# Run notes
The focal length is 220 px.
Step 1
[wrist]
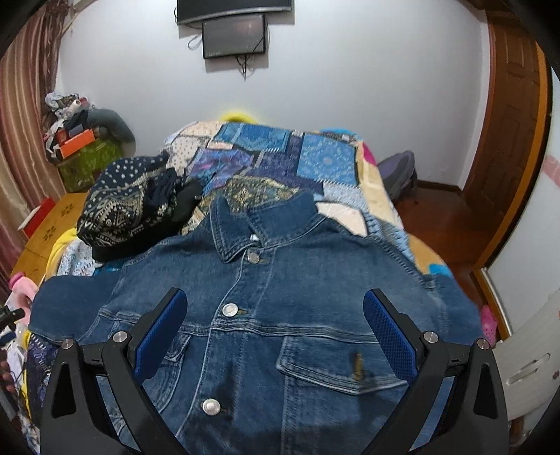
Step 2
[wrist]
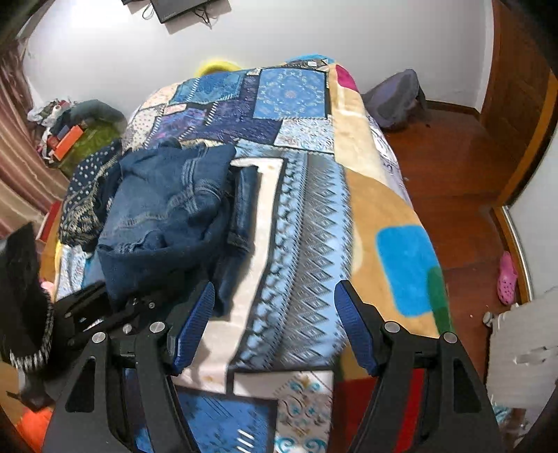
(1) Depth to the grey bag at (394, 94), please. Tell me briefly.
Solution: 89.7 cm or so.
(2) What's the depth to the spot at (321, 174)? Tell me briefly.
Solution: The depth is 25.4 cm.
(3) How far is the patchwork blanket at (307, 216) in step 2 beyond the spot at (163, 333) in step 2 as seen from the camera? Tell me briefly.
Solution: About 15.7 cm further away.
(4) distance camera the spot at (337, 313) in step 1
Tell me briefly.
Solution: 19.4 cm or so.
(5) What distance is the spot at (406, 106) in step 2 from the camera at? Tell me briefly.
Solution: Its depth is about 90.3 cm.
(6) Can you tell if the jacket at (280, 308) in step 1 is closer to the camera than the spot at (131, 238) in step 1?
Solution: Yes
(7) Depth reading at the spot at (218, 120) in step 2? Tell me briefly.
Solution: Close to 50.4 cm.
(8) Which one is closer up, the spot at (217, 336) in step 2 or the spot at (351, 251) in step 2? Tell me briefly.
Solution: Should be the spot at (217, 336) in step 2.
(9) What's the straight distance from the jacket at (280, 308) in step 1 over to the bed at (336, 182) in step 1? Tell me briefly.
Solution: Estimated: 49.8 cm.
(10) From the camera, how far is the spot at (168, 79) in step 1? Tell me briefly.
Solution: 107.5 cm or so.
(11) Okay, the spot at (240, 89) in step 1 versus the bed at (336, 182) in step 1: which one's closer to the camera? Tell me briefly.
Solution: The bed at (336, 182) in step 1 is nearer.
